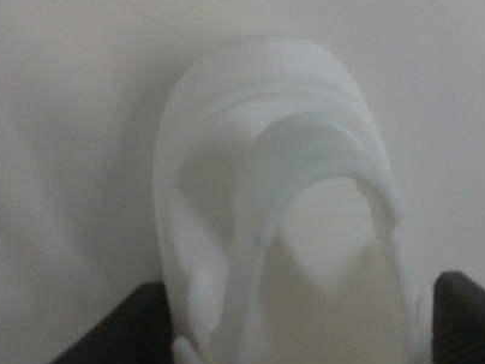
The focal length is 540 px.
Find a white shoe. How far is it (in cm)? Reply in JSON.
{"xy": [280, 203], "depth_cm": 11.6}
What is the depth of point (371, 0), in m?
0.12
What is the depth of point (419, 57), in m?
0.12
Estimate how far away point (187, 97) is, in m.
0.11
